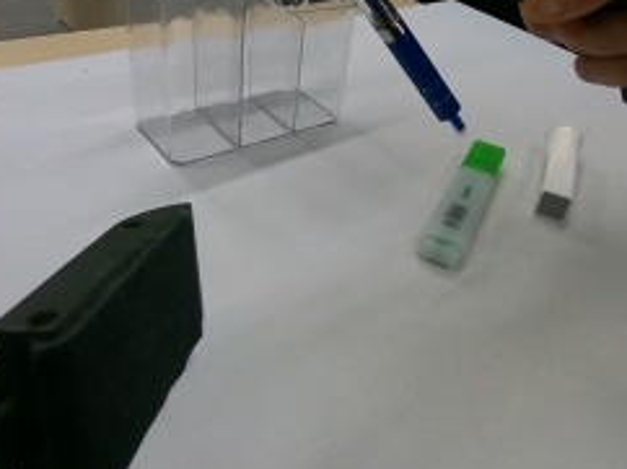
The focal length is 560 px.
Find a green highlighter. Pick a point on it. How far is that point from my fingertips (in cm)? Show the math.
Where the fingertips would meet: at (436, 226), depth: about 11.4 cm
Green highlighter: at (452, 226), depth: about 30.4 cm
Ahead = object depth - fingertip depth = 30.4 - 11.4 = 19.0 cm
Right of the fingertips: about 2.5 cm
Down from the fingertips: about 1.2 cm
Distance = sqrt(ahead^2 + right^2 + down^2) = sqrt(19.0^2 + 2.5^2 + 1.2^2) = 19.2 cm
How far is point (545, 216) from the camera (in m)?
0.354
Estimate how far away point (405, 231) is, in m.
0.317
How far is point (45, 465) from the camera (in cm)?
6.1
